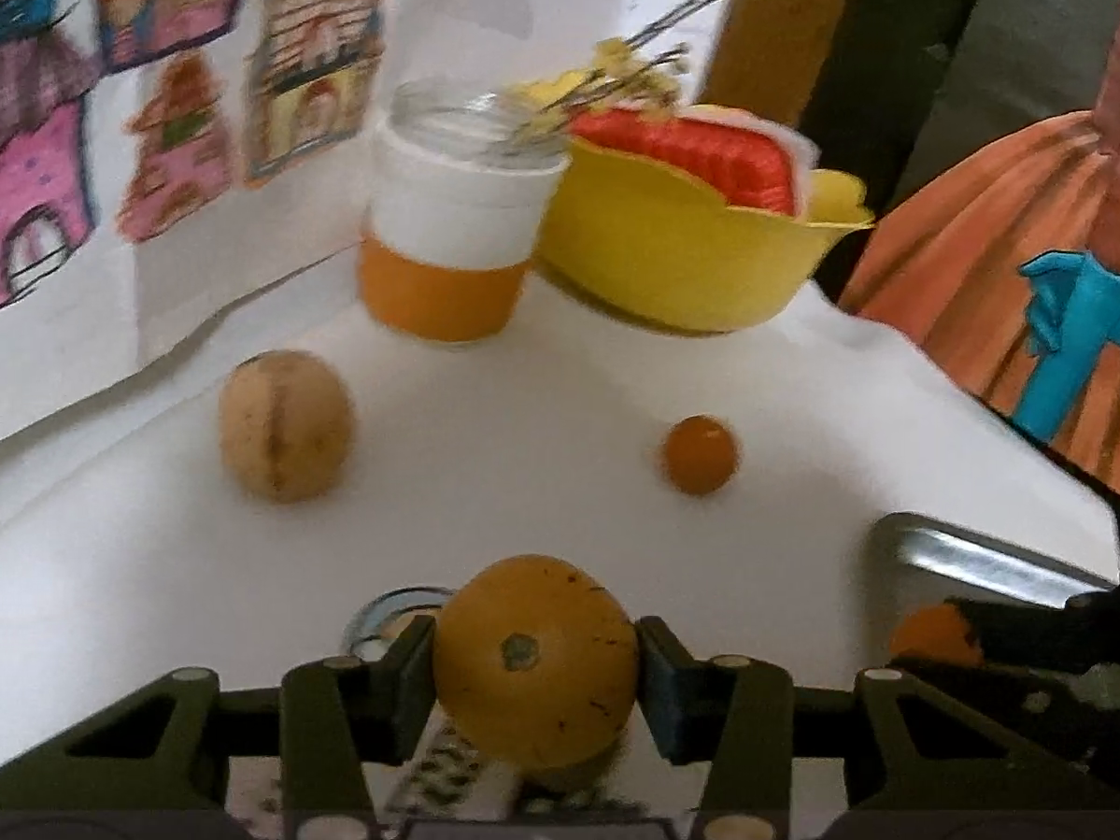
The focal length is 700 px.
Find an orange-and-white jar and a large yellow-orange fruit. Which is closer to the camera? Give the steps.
Orange-and-white jar: pixel (460, 197), depth: about 25.9 cm
Large yellow-orange fruit: pixel (532, 648), depth: about 12.9 cm
Compare the depths: 12.9 < 25.9
Answer: large yellow-orange fruit
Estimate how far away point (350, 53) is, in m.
0.227
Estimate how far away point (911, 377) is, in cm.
42.6
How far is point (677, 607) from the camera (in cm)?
23.6
